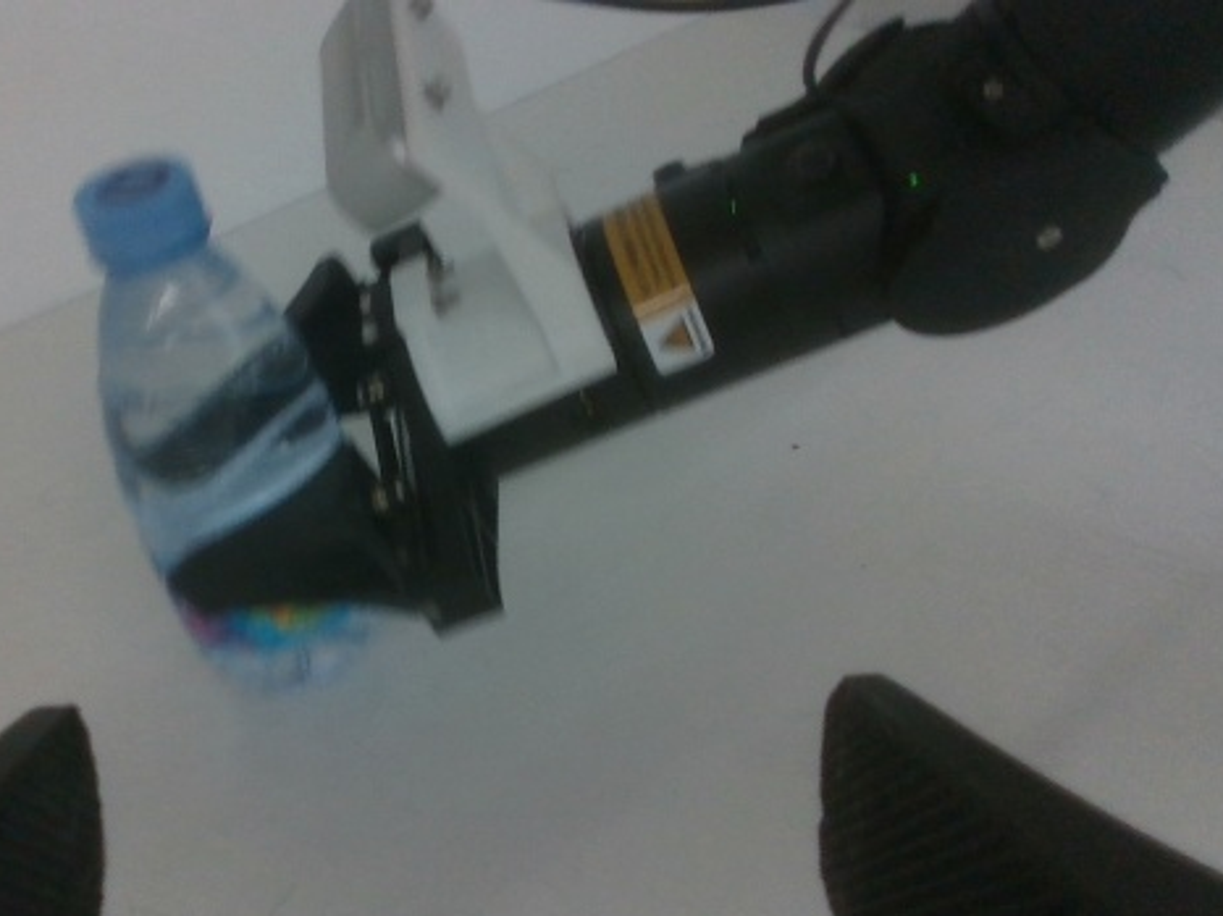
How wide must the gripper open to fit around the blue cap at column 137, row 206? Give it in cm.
~2.9 centimetres

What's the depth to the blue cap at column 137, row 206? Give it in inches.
~11.0 inches

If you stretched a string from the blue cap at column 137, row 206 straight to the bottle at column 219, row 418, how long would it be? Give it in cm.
~5.3 centimetres

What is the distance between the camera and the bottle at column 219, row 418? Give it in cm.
~28.9 centimetres

